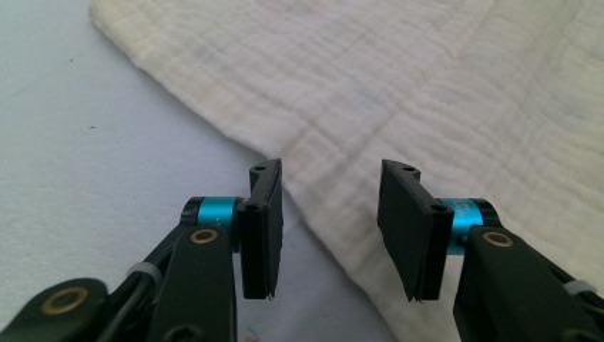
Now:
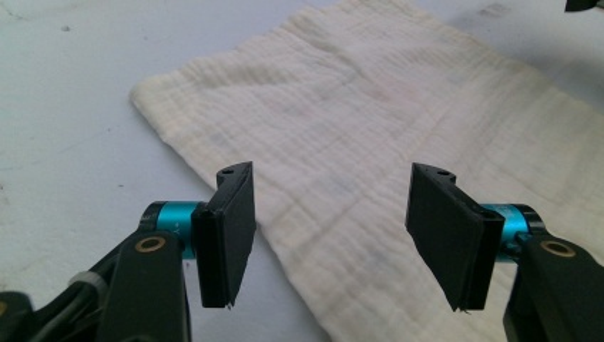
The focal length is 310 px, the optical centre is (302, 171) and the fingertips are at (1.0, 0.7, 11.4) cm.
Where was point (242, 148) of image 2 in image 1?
[236, 63]
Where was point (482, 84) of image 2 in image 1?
out of view
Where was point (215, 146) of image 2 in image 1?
[200, 63]
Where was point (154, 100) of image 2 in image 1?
[117, 14]
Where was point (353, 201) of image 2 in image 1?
[387, 117]
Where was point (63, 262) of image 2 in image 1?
[34, 224]
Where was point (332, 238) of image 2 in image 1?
[362, 168]
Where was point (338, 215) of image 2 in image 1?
[368, 137]
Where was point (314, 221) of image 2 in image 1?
[336, 147]
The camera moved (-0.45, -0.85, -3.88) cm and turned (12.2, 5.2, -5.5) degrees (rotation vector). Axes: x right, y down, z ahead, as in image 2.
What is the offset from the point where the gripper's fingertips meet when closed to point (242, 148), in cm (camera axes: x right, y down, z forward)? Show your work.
In image 1: (236, 63)
Lens distortion: small
Corrected for the turn = (236, 63) rotated by (-12.2, -5.2, 5.5) degrees = (217, 124)
Shift in x = 217 - 242 = -25 px
Pixels from centre = 217 - 302 = -85 px
Depth = (focal length * move right - pixels from centre * move ahead) / shift = (310 * (-0.45) - (-85) * (-3.88)) / (-25) = (-139.5 - 329.8) / (-25) = -469.3 / (-25) = 18.8 cm
Right of the camera = (x - centre x) * depth / focal length = (242 - 302) * 18.8 / 310 = -3.6 cm
Down from the camera = (y - centre y) * depth / focal length = (148 - 171) * 18.8 / 310 = -1.4 cm
From the fingertips = (right, down, depth) - fingertips = (-3.6, -1.4, 18.8) - (1.0, 0.7, 11.4) = (-4.6, -2.1, 7.4) cm
Would closing now pinch that exact spot? no
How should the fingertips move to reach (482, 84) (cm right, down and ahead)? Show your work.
In image 1: out of view, so can't triangulate
Depth by eye: about 26.4 cm
Right of the camera = (x - centre x) * depth / focal length = (482 - 302) * 26.4 / 310 = 15.3 cm
Down from the camera = (y - centre y) * depth / focal length = (84 - 171) * 26.4 / 310 = -7.4 cm
From the fingertips = (right, down, depth) - fingertips = (15.3, -7.4, 26.4) - (1.0, 0.7, 11.4) = (14.3, -8.1, 15.0) cm
Would closing now pinch that exact spot? no
